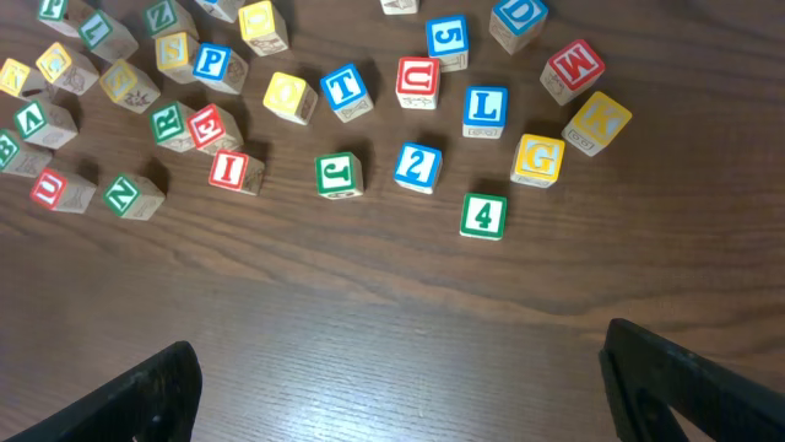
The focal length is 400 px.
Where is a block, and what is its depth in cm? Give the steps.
Position in the image: (604, 117)
Edges: (579, 110), (612, 138)
Apparent size = √((612 - 579)² + (138 - 110)²) = 43 px
True size ≈ 3.0 cm
Depth = focal length · true size / apparent size = 400 · 3.0 / 43 = 27.9 cm
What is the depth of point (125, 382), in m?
0.073
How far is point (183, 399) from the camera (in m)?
0.088
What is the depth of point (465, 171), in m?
0.322
